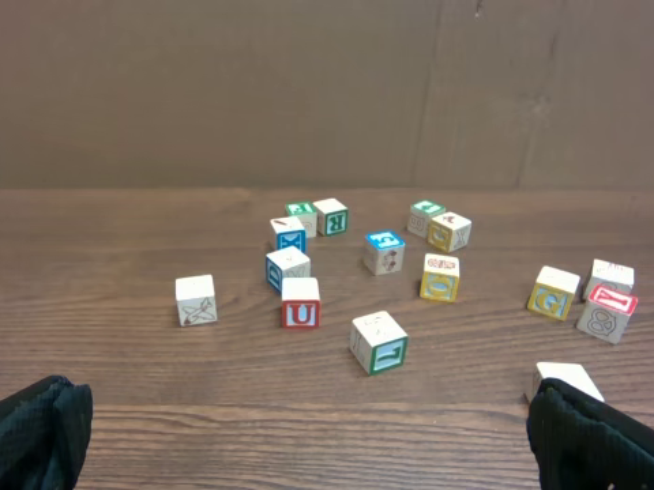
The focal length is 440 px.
Of the point at (374, 259) and the point at (514, 436), the more remote from the camera is the point at (374, 259).
The camera is separated from the point at (319, 44) by 54 cm.
The point at (32, 451) and the point at (319, 44) sit about 54 cm from each other.
Measured point to point, the point at (374, 259) and the point at (337, 379) are 15 cm apart.
Relative to the camera, the point at (18, 430) sits at a depth of 7 cm.
